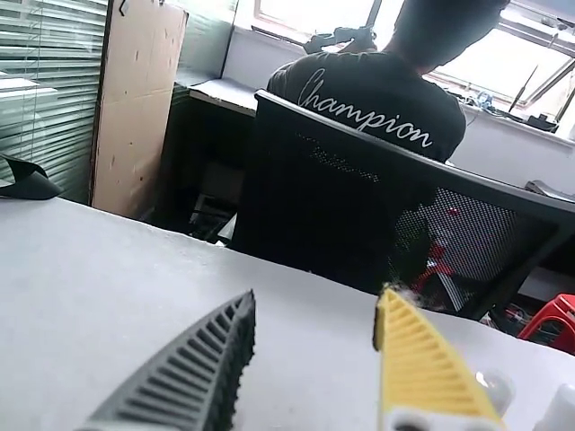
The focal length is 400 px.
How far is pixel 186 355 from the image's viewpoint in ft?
0.31

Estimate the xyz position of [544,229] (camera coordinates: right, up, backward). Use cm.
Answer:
(32.9, -1.7, -52.2)

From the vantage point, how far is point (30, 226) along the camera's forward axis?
43.2 centimetres

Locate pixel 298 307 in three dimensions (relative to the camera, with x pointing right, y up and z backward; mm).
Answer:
(11, -100, -444)

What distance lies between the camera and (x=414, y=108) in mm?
814

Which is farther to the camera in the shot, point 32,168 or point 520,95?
point 520,95

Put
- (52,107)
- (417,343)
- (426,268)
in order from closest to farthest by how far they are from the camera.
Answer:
(417,343) → (426,268) → (52,107)

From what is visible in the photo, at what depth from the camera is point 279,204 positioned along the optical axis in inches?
22.98

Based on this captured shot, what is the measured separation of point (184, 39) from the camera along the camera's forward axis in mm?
1418

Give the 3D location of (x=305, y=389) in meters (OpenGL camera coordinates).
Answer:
(0.014, -0.146, -0.343)

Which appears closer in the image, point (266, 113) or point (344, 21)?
point (266, 113)

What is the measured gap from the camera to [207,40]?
1681mm

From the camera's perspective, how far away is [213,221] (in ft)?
6.87

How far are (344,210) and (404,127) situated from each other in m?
0.35

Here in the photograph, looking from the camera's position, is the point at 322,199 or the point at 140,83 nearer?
the point at 322,199

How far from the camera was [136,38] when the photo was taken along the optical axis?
1.01 m

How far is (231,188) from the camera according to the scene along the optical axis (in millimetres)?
2122

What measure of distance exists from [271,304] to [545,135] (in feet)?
7.46

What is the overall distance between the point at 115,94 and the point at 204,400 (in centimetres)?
105.4

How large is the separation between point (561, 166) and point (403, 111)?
186.2 centimetres

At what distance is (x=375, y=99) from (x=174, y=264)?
1.820 ft

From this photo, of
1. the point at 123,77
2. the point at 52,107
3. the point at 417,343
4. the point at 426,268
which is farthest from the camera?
the point at 123,77

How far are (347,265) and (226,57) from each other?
1.75 m
